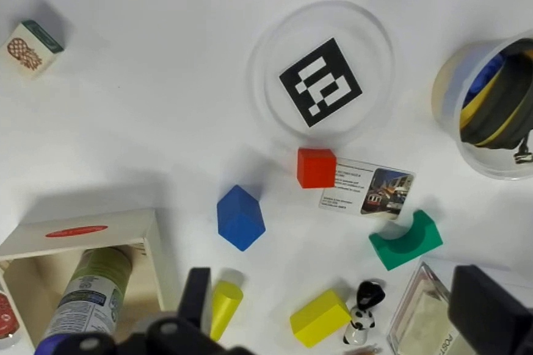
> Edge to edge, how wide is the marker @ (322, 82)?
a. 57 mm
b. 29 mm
a
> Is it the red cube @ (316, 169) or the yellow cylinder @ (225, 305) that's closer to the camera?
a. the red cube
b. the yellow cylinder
a
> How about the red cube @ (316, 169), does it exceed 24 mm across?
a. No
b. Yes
b
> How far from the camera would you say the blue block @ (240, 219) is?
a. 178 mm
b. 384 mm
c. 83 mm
b
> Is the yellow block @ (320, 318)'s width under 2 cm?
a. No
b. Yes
a
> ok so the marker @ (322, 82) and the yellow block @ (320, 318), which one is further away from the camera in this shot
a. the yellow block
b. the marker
a
